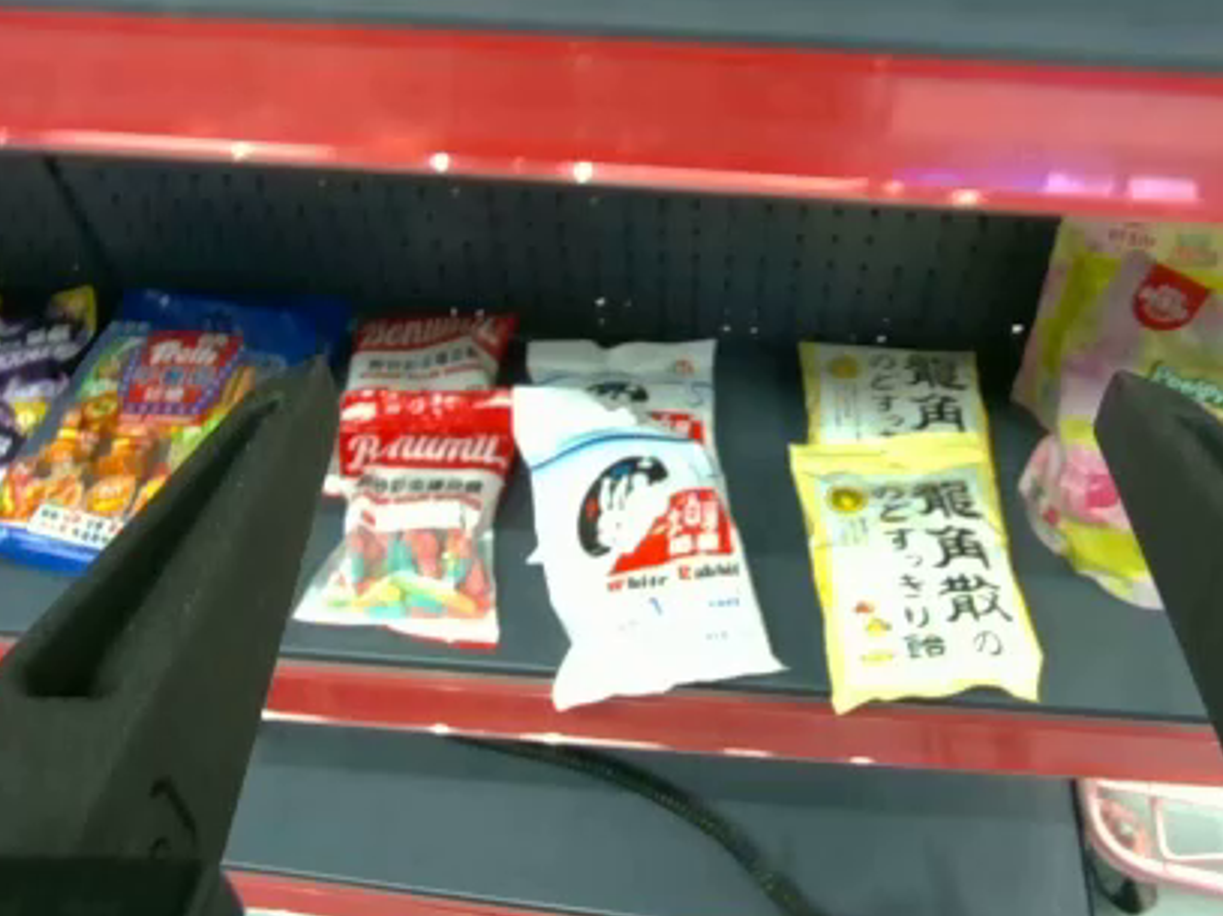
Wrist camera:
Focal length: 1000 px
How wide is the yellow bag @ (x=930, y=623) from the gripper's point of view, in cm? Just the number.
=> 12
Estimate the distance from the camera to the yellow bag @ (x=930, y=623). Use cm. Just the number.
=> 60
